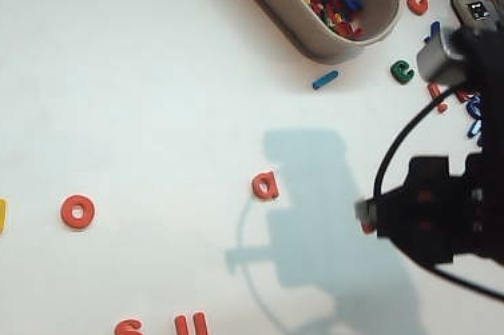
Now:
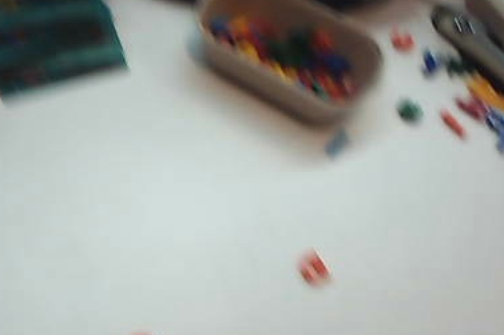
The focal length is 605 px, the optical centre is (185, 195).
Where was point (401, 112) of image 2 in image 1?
[394, 70]
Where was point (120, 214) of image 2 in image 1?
[93, 73]
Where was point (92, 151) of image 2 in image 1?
[82, 1]
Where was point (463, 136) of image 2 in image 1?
[442, 111]
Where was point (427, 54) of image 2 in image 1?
[435, 23]
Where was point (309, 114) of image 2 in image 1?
[308, 39]
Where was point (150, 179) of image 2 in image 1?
[132, 49]
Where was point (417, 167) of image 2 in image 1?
[391, 126]
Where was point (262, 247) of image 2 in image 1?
[223, 151]
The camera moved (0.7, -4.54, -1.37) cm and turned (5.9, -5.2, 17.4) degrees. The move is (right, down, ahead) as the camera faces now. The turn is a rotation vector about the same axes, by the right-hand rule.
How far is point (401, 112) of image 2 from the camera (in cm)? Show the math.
Same point in image 1: (394, 70)
Lens distortion: small
Corrected for the turn = (394, 70) rotated by (-5.9, 5.2, -17.4) degrees = (413, 65)
Disparity in y = 65 - 112 = -47 px
Pixels from centre = 65 - 195 = -130 px
Depth = (focal length × move down - pixels from centre × move ahead) / disparity = (605 × (-4.54) - (-130) × (-1.37)) / (-47) = (-2746.7 - 178.1) / (-47) = -2924.8 / (-47) = 62.2 cm
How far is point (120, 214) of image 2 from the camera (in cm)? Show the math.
Same point in image 1: (93, 73)
Lens distortion: small
Corrected for the turn = (93, 73) rotated by (-5.9, 5.2, -17.4) degrees = (127, 161)
Disparity in y = 161 - 214 = -53 px
Pixels from centre = 161 - 195 = -34 px
Depth = (focal length × move down - pixels from centre × move ahead) / disparity = (605 × (-4.54) - (-34) × (-1.37)) / (-53) = (-2746.7 - 46.58) / (-53) = -2793.28 / (-53) = 52.7 cm
